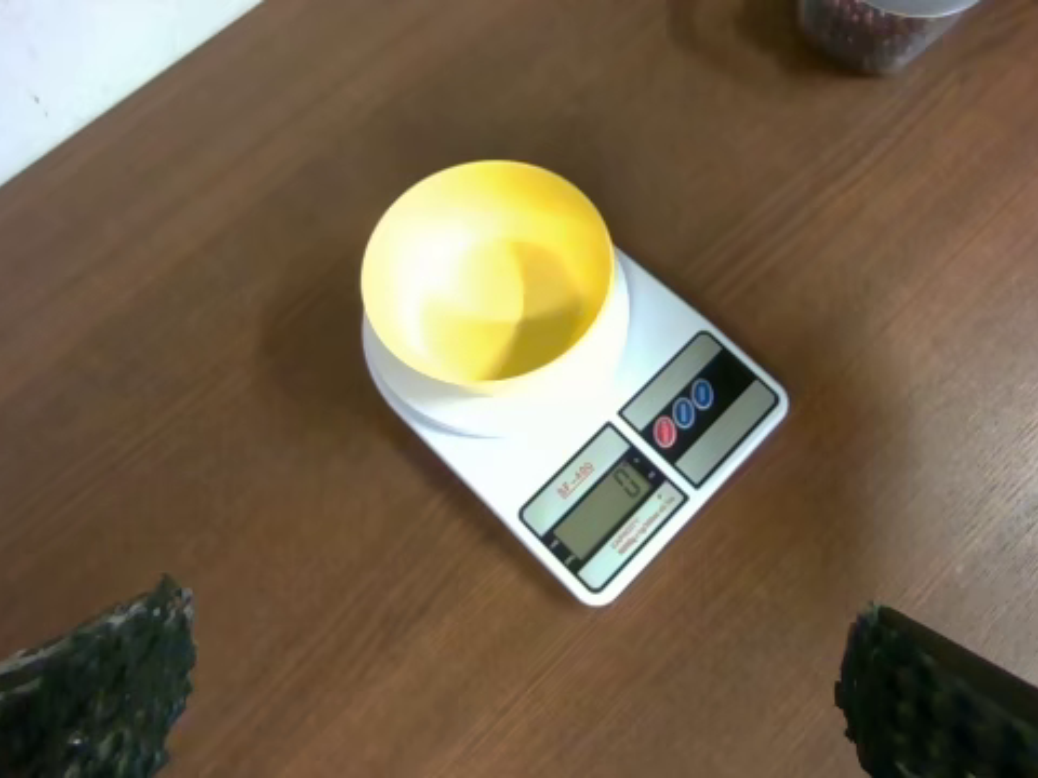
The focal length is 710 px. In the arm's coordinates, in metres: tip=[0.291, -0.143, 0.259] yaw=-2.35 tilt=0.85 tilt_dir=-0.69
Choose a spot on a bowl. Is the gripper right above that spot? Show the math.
Bowl: at (487, 269)
Going straight down, the gripper lands at: (581, 669)
Error right in the picture ≈ -0.045 m
Error up in the picture ≈ 0.199 m
Picture right, in the arm's axes = (cos(yaw), sin(yaw)) = (cos(-2.35), sin(-2.35)) = (-0.703, -0.711)
Picture up, in the arm's axes = (-sin(yaw), cos(yaw)) = (0.711, -0.703)
Move = error right × picture right + error up × picture up = -0.045 × (-0.703, -0.711) + 0.199 × (0.711, -0.703) = (0.173, -0.108) m
Goal = tip + move = (0.291, -0.143) + (0.173, -0.108) = (0.464, -0.251) m
Distance to move = √(0.173² + (-0.108)²) = 0.204 m
Lined up (within 0.02 m)? 0.204 ≥ 0.02, so no
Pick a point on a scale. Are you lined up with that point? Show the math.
Scale: at (641, 476)
Going straight down, the gripper lands at: (581, 669)
Error right in the picture ≈ 0.032 m
Error up in the picture ≈ 0.090 m
Picture right, in the arm's axes = (cos(yaw), sin(yaw)) = (cos(-2.35), sin(-2.35)) = (-0.703, -0.711)
Picture up, in the arm's axes = (-sin(yaw), cos(yaw)) = (0.711, -0.703)
Move = error right × picture right + error up × picture up = 0.032 × (-0.703, -0.711) + 0.090 × (0.711, -0.703) = (0.041, -0.086) m
Goal = tip + move = (0.291, -0.143) + (0.041, -0.086) = (0.332, -0.229) m
Distance to move = √(0.041² + (-0.086)²) = 0.095 m
Lined up (within 0.02 m)? 0.095 ≥ 0.02, so no
